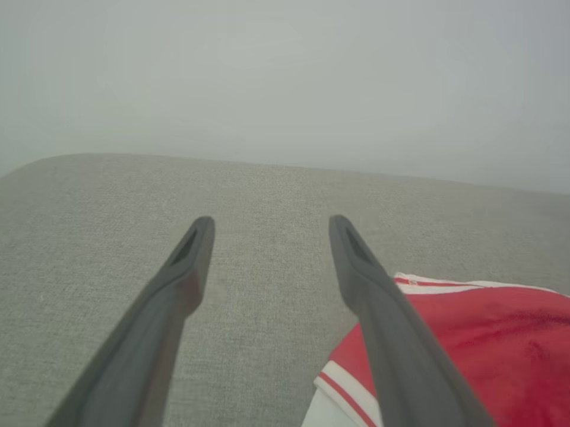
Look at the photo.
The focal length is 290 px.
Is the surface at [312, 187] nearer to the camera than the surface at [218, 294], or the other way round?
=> The surface at [218, 294].
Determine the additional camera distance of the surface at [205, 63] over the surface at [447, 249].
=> Around 19.7 cm.
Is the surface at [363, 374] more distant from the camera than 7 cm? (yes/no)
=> Yes.
